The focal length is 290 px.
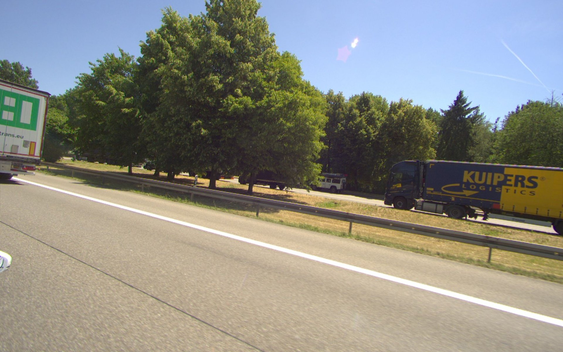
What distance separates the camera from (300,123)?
1921 cm

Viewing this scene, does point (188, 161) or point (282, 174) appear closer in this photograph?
point (188, 161)

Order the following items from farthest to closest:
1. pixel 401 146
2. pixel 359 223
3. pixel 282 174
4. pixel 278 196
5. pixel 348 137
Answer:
pixel 348 137, pixel 401 146, pixel 278 196, pixel 282 174, pixel 359 223

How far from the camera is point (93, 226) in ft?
21.5

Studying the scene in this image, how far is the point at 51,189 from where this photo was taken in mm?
12663

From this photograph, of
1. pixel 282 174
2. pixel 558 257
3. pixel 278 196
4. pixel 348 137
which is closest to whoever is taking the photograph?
pixel 558 257

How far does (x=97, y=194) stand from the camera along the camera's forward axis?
1256 centimetres

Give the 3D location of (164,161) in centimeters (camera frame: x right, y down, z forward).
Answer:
(-831, -149, 2034)

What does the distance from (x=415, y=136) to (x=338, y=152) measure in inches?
461

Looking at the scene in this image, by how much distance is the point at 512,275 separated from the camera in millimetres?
7018

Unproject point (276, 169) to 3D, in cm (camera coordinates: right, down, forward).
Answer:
(-53, -121, 2466)

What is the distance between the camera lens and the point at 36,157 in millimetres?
11818

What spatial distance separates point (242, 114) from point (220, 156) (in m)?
3.62

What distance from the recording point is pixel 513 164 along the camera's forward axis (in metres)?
37.7

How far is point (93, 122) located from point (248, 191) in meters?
15.6

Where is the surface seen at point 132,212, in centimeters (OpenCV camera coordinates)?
(-482, 87, 925)

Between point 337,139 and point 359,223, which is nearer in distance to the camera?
point 359,223

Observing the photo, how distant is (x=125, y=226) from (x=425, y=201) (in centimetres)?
2086

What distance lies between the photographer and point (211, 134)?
68.1ft

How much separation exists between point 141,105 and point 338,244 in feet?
69.5

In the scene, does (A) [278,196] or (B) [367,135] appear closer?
(A) [278,196]

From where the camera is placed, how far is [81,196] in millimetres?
11809

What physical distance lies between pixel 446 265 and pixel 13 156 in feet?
50.8
